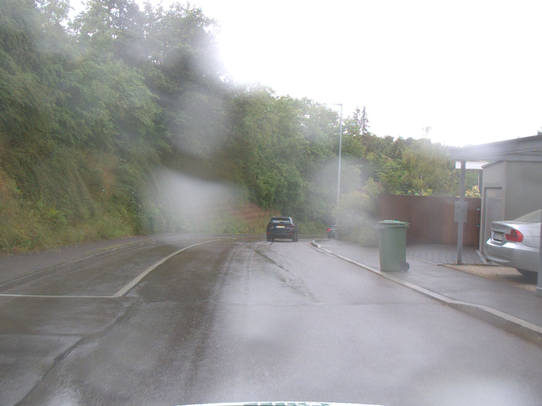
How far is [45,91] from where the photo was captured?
15961mm

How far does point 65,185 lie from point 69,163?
0.84 m

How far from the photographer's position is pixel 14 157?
15462 mm

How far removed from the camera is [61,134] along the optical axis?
20.2 meters

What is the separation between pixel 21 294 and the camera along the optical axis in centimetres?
839

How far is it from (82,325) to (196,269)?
19.4ft

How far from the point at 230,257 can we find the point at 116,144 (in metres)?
17.2

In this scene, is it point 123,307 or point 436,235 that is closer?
point 123,307

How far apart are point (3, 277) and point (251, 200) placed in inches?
1996

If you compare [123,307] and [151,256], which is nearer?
[123,307]

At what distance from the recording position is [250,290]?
9194 millimetres

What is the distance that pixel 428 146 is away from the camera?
62.0 m

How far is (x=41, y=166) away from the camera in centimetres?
1738

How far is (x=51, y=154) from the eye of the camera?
18.9 meters

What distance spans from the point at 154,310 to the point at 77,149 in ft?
54.3

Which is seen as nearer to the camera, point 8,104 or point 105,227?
point 8,104

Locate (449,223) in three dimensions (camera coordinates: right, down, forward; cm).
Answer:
(682, 75, 2110)

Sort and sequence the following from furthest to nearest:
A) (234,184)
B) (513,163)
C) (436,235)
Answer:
(234,184) → (436,235) → (513,163)

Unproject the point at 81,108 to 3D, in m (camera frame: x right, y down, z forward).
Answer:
(-7.90, -3.76, 22.60)

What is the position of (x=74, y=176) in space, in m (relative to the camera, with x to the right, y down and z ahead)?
(-7.20, -0.94, 19.86)

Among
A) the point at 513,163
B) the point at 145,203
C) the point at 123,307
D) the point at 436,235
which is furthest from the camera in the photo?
the point at 145,203

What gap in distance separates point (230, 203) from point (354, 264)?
133ft

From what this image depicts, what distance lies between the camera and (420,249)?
19.1 m
